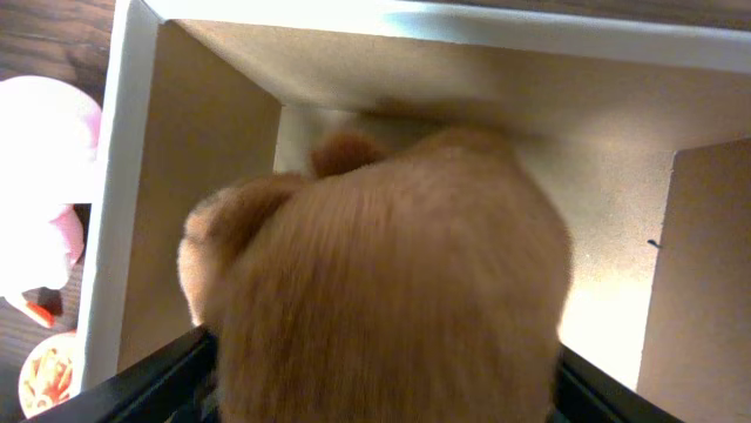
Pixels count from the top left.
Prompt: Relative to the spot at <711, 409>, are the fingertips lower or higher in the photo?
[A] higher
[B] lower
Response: [A]

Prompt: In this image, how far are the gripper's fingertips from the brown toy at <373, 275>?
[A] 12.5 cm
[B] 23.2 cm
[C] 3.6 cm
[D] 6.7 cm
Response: [C]

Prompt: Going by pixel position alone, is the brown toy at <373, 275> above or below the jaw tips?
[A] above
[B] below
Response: [A]

